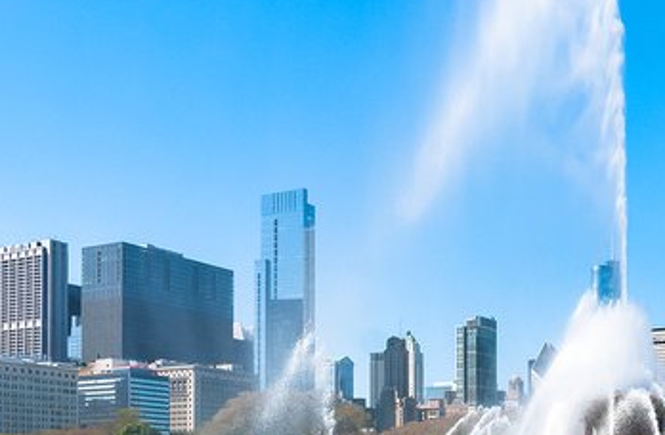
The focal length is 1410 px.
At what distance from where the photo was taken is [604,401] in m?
49.7

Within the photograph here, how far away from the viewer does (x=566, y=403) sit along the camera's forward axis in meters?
50.8

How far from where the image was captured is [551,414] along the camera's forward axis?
51244mm

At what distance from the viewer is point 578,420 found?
164 ft
